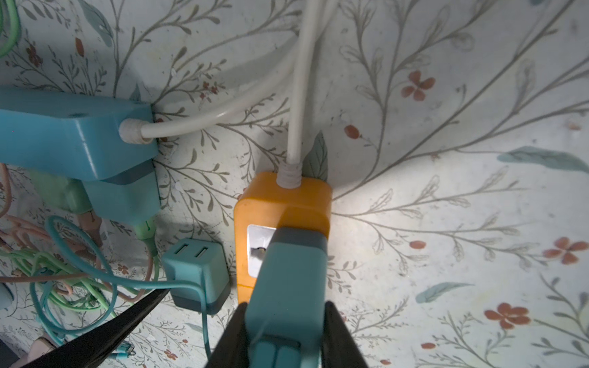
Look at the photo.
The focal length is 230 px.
proximity winner pixel (460, 146) vs pixel (128, 249) ... pixel (460, 146)
depth at pixel (162, 153) ... 6.2 in
camera-to-pixel (182, 297) distance ... 6.6 in
pixel (482, 93) distance from viewpoint ... 3.9 in
pixel (417, 74) / pixel (182, 297) distance ... 7.8 in
